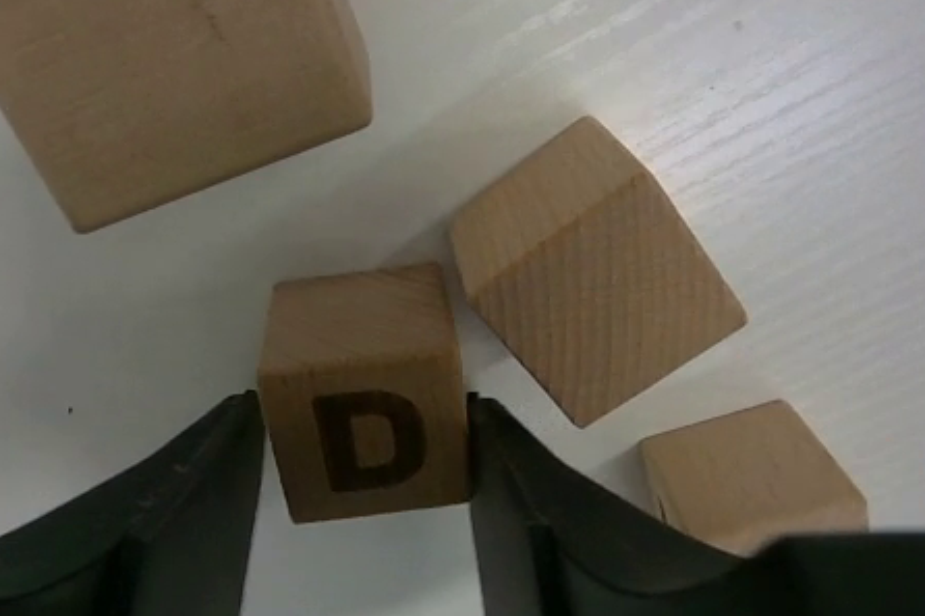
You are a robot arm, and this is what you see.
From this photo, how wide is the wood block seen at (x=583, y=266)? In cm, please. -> About 2.9 centimeters.
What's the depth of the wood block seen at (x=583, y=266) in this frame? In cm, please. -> About 11.0 centimeters.
